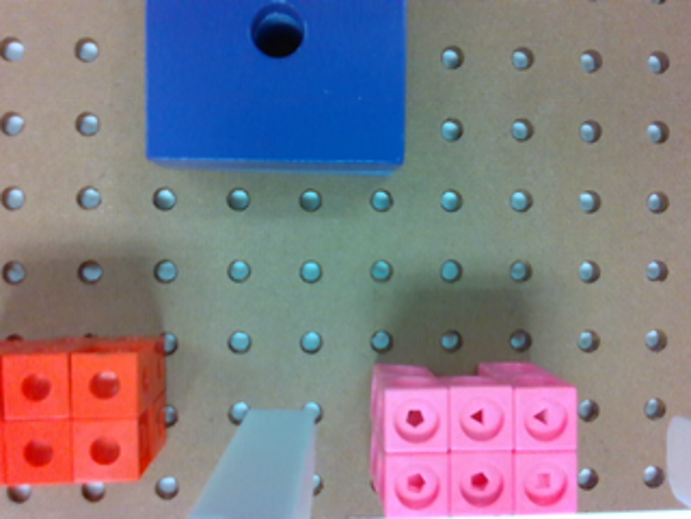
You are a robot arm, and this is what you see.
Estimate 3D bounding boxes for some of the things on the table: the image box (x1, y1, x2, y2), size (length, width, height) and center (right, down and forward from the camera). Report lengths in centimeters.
red cube block: [71, 337, 166, 420], [2.2, 2.0, 3.9], [-7.0, 3.5, 21.4] cm
red cube block: [147, 394, 166, 458], [1.7, 0.3, 2.4], [-6.2, 5.6, 22.3] cm

